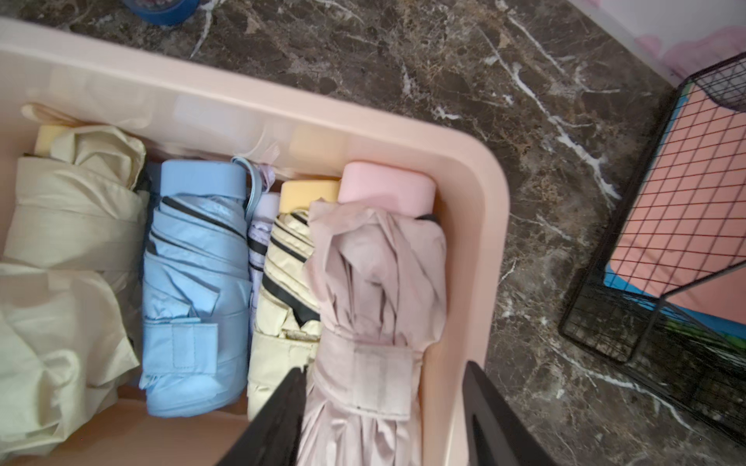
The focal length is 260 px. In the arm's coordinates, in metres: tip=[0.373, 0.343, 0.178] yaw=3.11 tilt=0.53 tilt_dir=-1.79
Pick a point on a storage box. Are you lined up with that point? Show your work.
Storage box: at (192, 107)
Spot straight below the gripper: (374, 354)
Error right in the image ≈ -0.087 m
Error up in the image ≈ 0.109 m
Image right, in the arm's axes = (cos(yaw), sin(yaw)) = (cos(3.11), sin(3.11)) = (-1.000, 0.032)
Image up, in the arm's axes = (-sin(yaw), cos(yaw)) = (-0.032, -1.000)
Move = error right × image right + error up × image up = -0.087 × (-1.000, 0.032) + 0.109 × (-0.032, -1.000) = (0.084, -0.112) m
Target = tip + move = (0.373, 0.343) + (0.084, -0.112) = (0.457, 0.231) m
Length of the move = √(0.084² + (-0.112)²) = 0.140 m
Lined up (within 0.02 m)? 0.140 ≥ 0.02, so no
